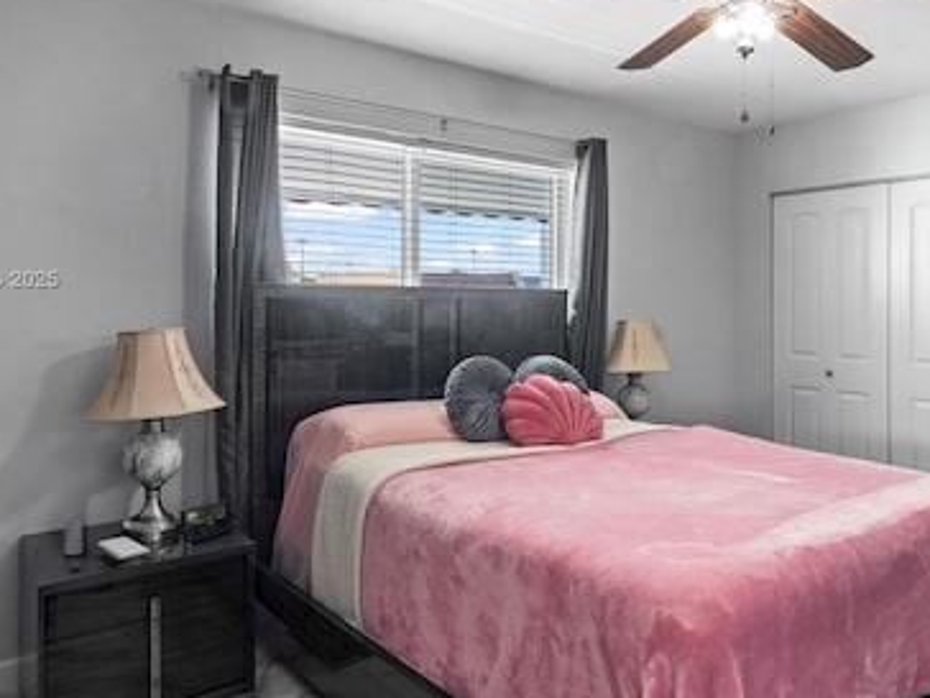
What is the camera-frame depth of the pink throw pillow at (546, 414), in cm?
301.0
